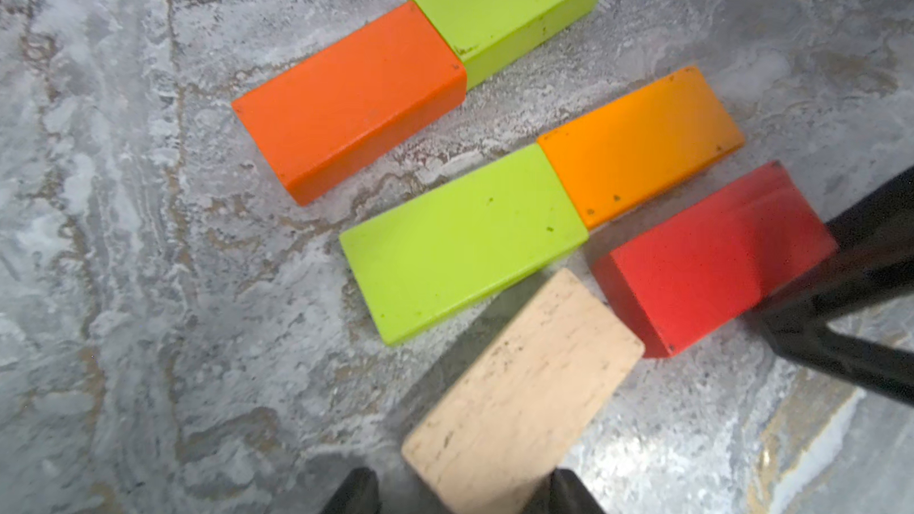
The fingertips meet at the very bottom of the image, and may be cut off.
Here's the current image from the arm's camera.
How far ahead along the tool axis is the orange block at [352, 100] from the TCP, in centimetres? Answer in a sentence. The remaining forward travel before the fingers are even with the orange block at [352, 100] is 4.2 centimetres.
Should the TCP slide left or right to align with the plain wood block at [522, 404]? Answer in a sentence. For alignment with the plain wood block at [522, 404], the direction of travel is right.
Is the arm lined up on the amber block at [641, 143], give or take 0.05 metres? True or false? False
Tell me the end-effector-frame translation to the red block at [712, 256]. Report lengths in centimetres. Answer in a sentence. The TCP reaches the red block at [712, 256] after a tool-frame translation of 5.9 centimetres right, 5.1 centimetres up and 2.1 centimetres forward.
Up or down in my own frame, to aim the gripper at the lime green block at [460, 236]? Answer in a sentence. For pointing at the lime green block at [460, 236], the required vertical shift in the end effector's frame is up.
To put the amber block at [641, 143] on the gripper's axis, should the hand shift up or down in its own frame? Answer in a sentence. For pointing at the amber block at [641, 143], the required vertical shift in the gripper's own frame is up.
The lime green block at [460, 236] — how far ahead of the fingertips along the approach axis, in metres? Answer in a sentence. To be level with the lime green block at [460, 236], the gripper must still advance 0.023 metres.
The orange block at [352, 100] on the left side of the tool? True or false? True
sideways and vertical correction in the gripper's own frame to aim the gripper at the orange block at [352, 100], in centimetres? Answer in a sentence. Aligning the claw with the orange block at [352, 100] in gripper coordinates takes 2.9 centimetres left and 8.2 centimetres up.
